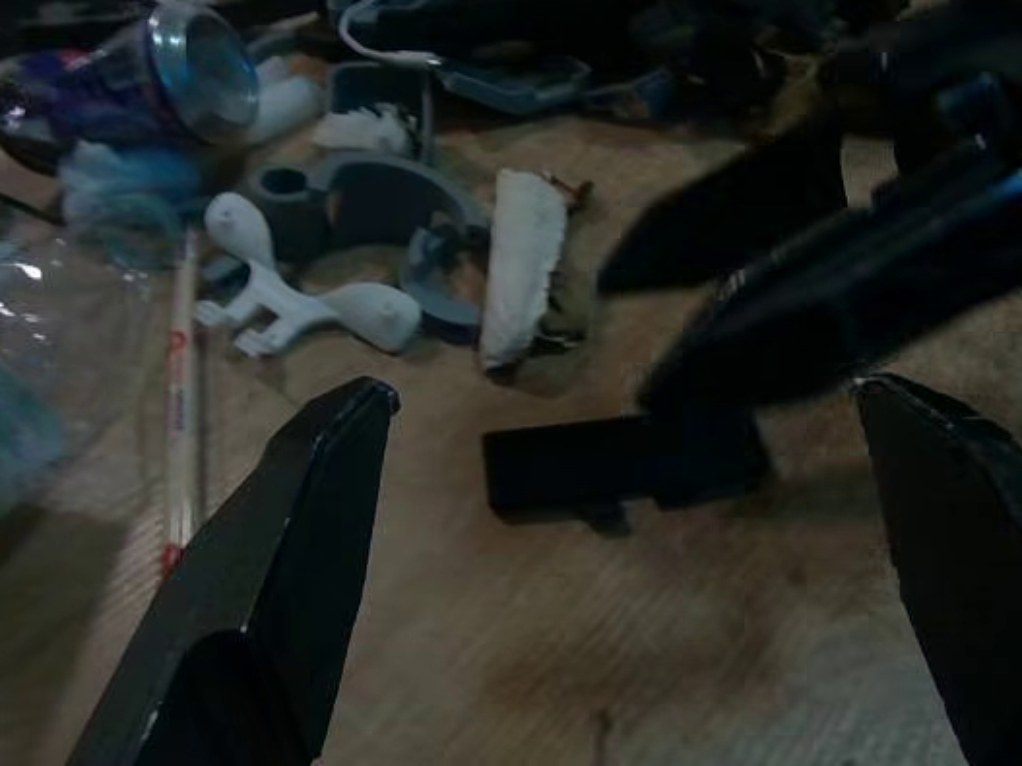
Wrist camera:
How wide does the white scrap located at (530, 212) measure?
2cm
